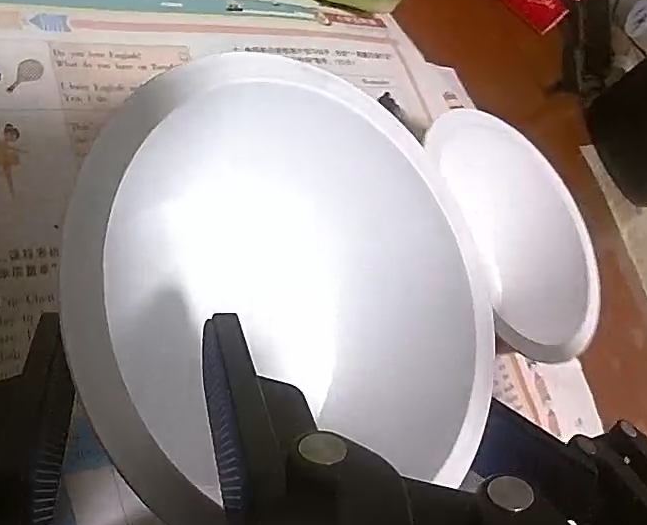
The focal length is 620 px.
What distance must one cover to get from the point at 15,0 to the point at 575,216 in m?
0.26

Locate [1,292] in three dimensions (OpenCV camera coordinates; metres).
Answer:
(-0.092, 0.011, 0.161)

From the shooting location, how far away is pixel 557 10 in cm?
45.0

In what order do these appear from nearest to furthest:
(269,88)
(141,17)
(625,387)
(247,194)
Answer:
(269,88) → (247,194) → (141,17) → (625,387)

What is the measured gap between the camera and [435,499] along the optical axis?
0.09m

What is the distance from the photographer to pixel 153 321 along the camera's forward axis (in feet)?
0.46

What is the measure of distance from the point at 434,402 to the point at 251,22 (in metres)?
0.20

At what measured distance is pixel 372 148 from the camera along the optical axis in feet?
0.50

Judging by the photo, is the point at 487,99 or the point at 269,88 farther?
the point at 487,99

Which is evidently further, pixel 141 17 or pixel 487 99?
pixel 487 99

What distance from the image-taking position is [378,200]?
16.0 cm

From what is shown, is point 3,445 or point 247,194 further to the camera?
point 247,194

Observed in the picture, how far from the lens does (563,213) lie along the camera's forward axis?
27.2 centimetres

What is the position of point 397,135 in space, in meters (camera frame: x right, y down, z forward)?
(0.019, -0.031, 0.153)

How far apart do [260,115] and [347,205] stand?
0.04m

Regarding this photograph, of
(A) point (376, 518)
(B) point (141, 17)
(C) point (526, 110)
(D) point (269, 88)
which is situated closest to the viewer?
(A) point (376, 518)

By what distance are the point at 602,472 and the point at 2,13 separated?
24.9 cm

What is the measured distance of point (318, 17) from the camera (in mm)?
302

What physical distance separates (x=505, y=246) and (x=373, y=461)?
0.693 ft

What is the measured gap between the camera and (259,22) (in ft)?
0.90

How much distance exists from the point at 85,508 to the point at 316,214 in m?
0.10

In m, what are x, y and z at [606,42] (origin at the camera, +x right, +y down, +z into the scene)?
(0.261, -0.176, 0.481)

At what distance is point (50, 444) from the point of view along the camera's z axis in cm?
8.5
